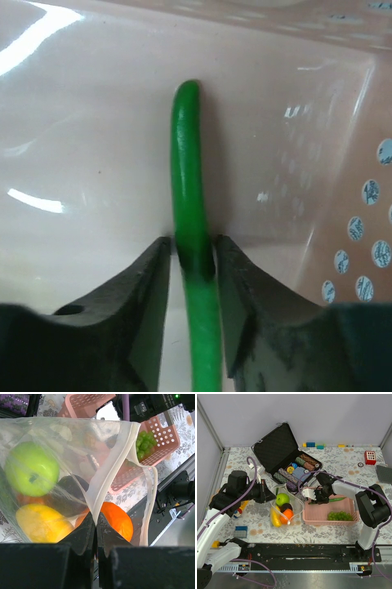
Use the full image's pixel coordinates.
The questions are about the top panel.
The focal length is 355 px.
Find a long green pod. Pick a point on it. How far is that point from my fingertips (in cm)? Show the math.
Where the fingertips would meet: at (192, 243), depth ≈ 14.9 cm
Long green pod: at (188, 155), depth ≈ 12.4 cm
Ahead = object depth − fingertip depth = 12.4 − 14.9 = -2.5 cm
Right of the fingertips ≈ -0.1 cm
Down from the fingertips ≈ -3.4 cm
Total distance = √(ahead² + right² + down²) = √((-2.5)² + (-0.1)² + (-3.4)²) = 4.2 cm
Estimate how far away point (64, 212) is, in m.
0.139
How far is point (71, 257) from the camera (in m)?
0.149
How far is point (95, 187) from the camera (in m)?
0.136
